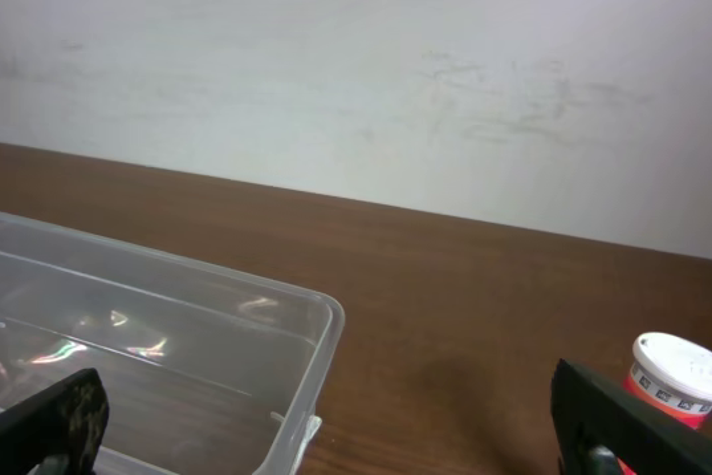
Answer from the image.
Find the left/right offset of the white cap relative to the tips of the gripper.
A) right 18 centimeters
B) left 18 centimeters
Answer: A
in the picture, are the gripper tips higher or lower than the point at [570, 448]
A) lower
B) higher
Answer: B
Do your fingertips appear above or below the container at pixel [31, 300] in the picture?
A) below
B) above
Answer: A
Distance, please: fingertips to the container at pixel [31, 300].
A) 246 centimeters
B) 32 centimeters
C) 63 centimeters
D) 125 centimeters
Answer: B
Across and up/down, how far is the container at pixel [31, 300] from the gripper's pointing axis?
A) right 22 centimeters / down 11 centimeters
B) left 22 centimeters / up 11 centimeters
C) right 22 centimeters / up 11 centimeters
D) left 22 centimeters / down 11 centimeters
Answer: D
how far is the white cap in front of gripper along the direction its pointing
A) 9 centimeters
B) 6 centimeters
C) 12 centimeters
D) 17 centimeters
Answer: A
